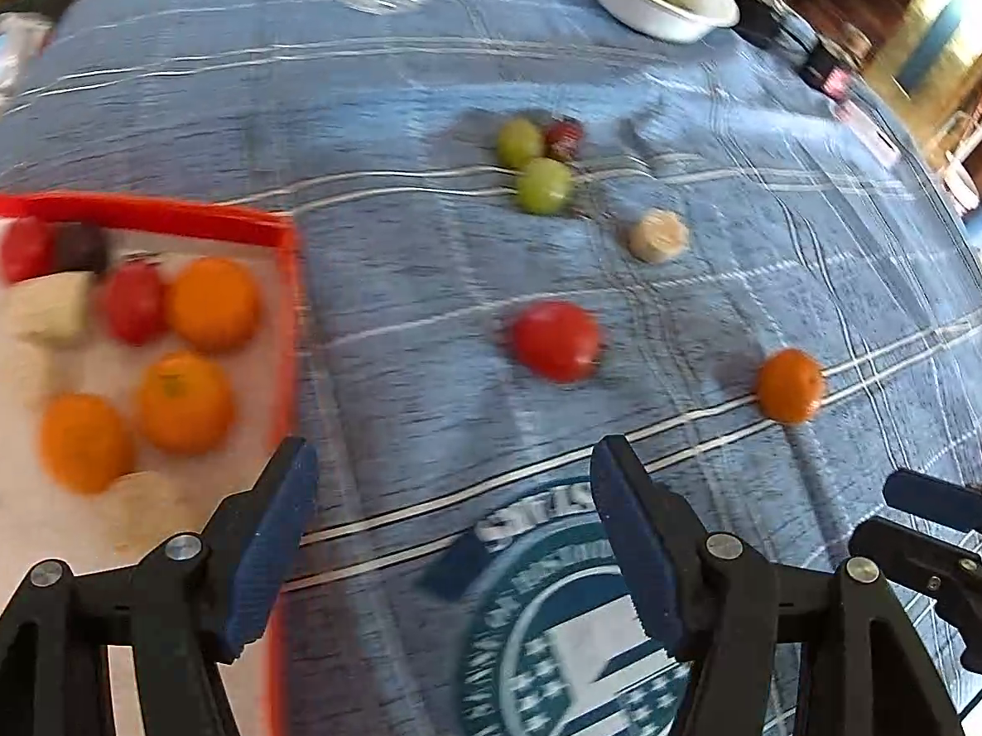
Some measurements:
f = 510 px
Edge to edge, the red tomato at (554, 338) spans 35 millimetres.
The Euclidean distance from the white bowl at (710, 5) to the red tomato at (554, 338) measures 395 millimetres.
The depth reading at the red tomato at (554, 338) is 190 millimetres.
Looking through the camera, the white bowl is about 364 millimetres away.
